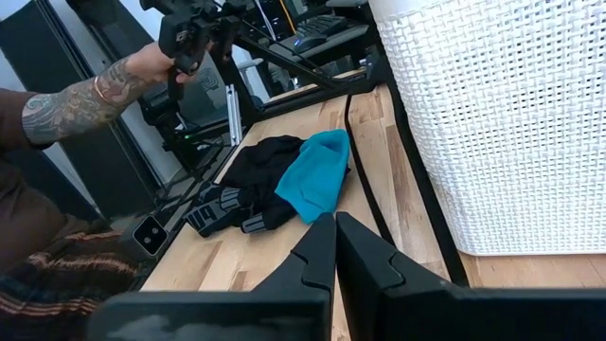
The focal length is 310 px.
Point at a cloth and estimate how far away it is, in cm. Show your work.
Location: (310, 184)
Opposite edges: (297, 211), (346, 133)
Size in pixels = sqrt((346 - 297)**2 + (211 - 133)**2) = 92 px
True size ~ 12.0 cm
Distance from the camera = focal length * true size / size in pixels = 310 * 12.0 / 92 = 40.4 cm
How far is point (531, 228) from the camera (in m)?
0.21
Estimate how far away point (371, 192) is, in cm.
37.0
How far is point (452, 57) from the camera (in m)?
0.15
